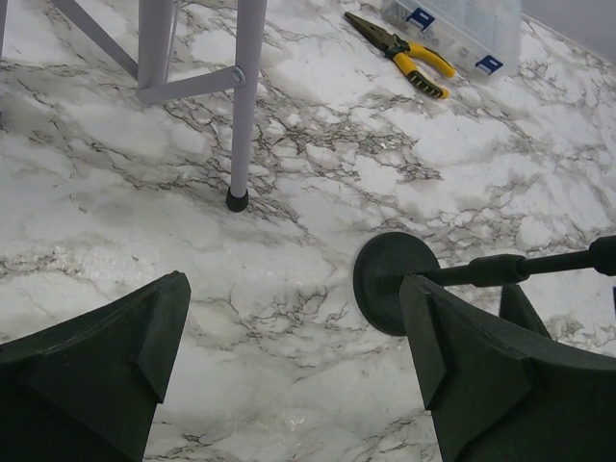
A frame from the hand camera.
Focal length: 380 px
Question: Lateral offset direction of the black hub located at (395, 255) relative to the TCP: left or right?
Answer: Right, judging by the image.

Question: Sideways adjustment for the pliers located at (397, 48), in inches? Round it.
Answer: 4 inches right, roughly.

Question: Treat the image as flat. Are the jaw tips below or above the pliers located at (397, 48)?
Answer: The jaw tips appear below the pliers located at (397, 48) in the image.

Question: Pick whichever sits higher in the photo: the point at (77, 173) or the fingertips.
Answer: In the photo, the point at (77, 173) appears higher than the fingertips.

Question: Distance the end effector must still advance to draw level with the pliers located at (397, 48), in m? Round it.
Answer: Something like 0.39 metres.

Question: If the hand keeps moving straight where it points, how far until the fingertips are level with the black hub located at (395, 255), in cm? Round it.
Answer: 16 centimetres in the pointing direction.

